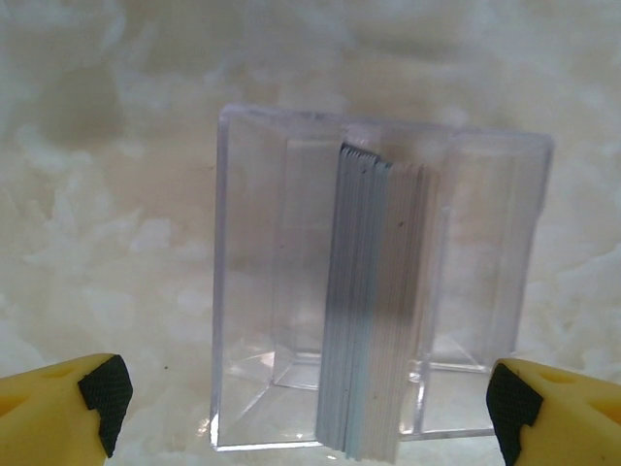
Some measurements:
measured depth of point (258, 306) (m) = 0.17
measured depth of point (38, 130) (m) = 0.16
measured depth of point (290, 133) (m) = 0.16
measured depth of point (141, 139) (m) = 0.16
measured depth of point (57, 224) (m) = 0.17
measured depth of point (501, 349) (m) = 0.18
